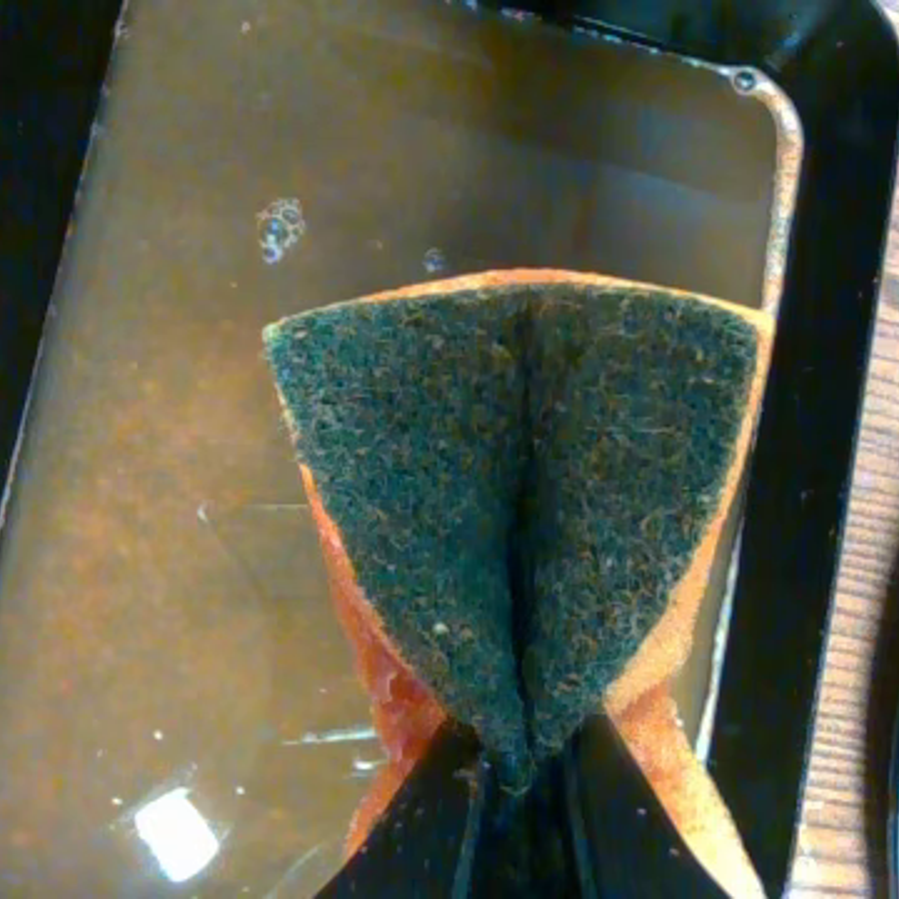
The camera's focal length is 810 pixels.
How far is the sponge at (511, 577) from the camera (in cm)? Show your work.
Actual size ≈ 5.7 cm
Opposite edges: (507, 787), (519, 270)
Apparent size = √((519 − 507)² + (787 − 270)²) = 517 px
Depth = focal length × actual size ÷ apparent size = 810 × 5.7 ÷ 517 = 8.9 cm
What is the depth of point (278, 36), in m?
0.193
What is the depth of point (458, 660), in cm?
8.1
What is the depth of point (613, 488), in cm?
8.6
